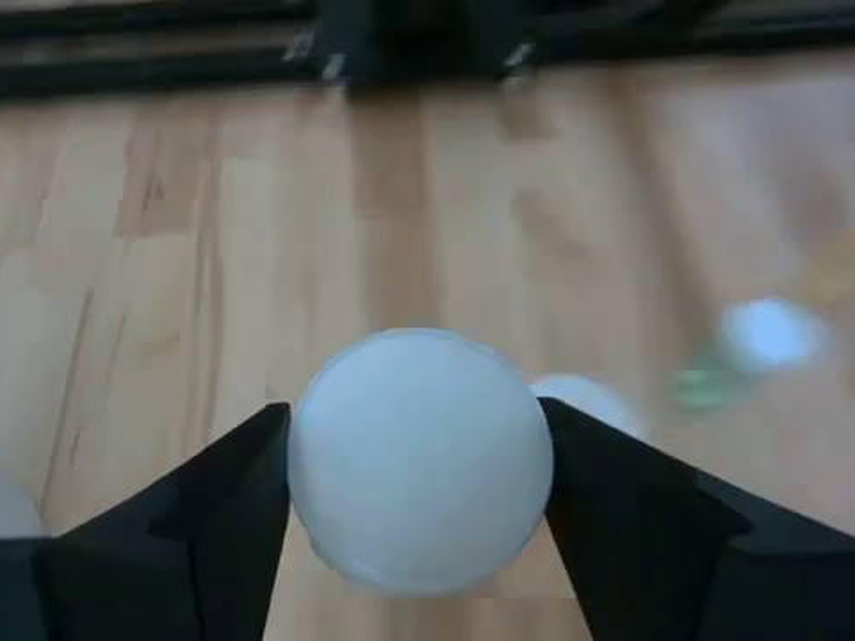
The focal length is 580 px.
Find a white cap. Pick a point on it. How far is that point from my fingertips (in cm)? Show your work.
Where the fingertips would meet: pixel (409, 426), depth ~ 11.0 cm
White cap: pixel (421, 456), depth ~ 9.4 cm
Forward = object depth - fingertip depth = 9.4 - 11.0 = -1.6 cm
Right of the fingertips ~ 0.0 cm
Down from the fingertips ~ 0.2 cm
Straight-line distance = sqrt(forward**2 + right**2 + down**2) = sqrt((-1.6)**2 + 0.0**2 + 0.2**2) = 1.6 cm
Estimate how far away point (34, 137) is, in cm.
35.8
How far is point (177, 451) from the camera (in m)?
0.26
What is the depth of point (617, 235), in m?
0.30
